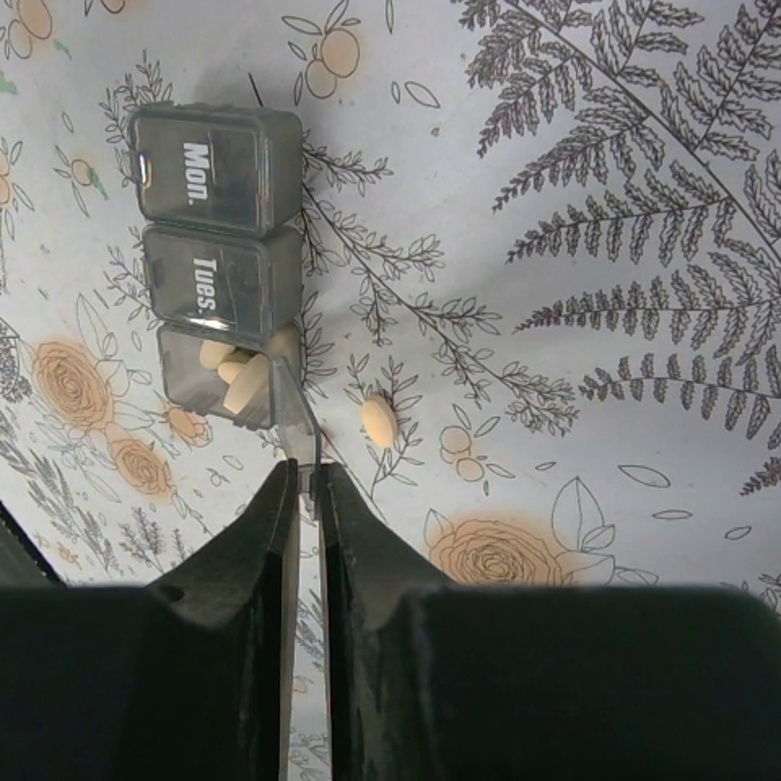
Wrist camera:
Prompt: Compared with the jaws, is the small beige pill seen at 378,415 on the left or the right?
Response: right

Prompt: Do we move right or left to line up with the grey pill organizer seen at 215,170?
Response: left

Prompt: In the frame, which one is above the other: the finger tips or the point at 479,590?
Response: the finger tips

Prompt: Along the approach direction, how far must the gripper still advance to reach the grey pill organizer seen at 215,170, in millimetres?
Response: around 58mm

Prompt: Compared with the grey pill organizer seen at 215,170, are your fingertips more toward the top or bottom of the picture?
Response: bottom

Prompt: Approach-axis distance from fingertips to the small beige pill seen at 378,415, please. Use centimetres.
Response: around 3.5cm

